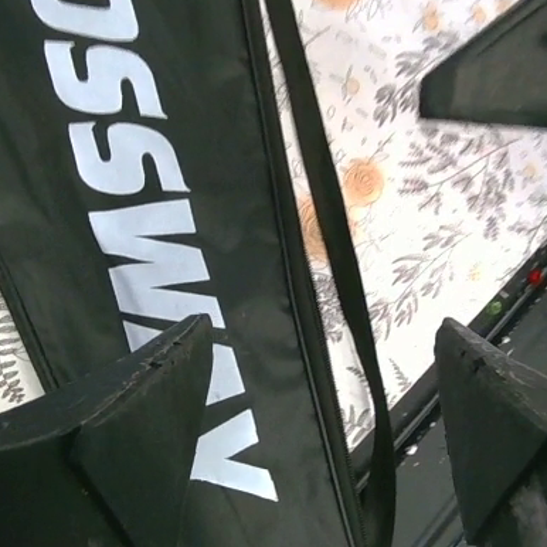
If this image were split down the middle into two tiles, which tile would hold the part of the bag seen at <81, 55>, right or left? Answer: left
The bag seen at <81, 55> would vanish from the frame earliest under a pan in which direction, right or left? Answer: right
